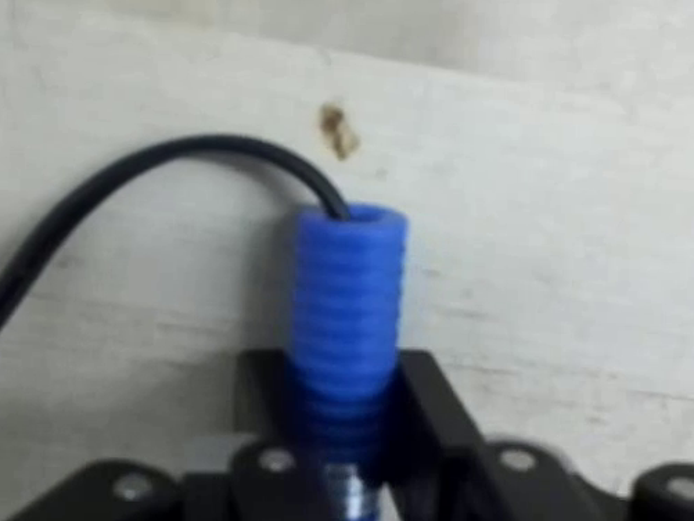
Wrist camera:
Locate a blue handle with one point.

(349, 299)

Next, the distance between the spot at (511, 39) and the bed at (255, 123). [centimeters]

Can't see any bed.

